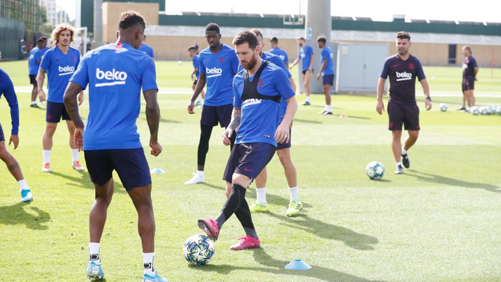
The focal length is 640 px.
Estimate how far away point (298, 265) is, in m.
5.88
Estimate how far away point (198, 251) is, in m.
5.89
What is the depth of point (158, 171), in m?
10.85
